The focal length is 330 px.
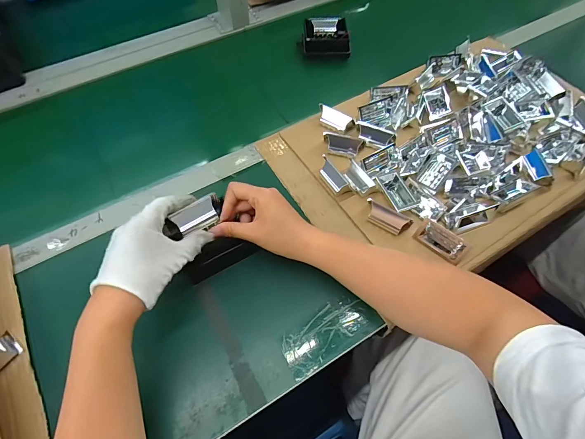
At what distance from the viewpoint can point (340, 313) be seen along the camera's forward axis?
1.306 feet

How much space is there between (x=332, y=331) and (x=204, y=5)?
974 millimetres

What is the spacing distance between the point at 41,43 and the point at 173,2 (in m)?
0.357

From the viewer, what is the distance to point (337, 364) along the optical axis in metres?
0.900

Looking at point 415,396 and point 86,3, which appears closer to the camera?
point 415,396

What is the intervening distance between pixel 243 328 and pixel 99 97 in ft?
2.374

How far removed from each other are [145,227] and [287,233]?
0.149 m

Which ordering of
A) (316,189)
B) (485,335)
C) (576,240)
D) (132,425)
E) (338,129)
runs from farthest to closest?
(576,240) > (338,129) > (316,189) > (485,335) > (132,425)

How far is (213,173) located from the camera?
504 millimetres

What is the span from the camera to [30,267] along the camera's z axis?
41.8cm

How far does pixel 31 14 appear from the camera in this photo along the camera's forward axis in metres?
0.790

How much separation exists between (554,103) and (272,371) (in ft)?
2.034

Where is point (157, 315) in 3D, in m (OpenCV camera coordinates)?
(-0.160, 0.113, 0.390)

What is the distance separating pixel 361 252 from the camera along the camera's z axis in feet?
1.238

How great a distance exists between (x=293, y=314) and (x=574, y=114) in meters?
0.554

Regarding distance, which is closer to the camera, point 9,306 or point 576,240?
point 9,306

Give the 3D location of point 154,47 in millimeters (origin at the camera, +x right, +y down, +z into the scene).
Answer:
(-294, -366, 699)

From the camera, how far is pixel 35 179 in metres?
0.721

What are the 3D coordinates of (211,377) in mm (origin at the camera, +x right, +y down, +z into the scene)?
(-91, 176, 366)

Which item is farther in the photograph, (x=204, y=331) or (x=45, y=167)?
(x=45, y=167)

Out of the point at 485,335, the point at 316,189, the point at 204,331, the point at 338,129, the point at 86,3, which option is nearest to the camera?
the point at 485,335

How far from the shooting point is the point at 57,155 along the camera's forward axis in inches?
29.87

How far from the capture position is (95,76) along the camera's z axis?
0.666 meters
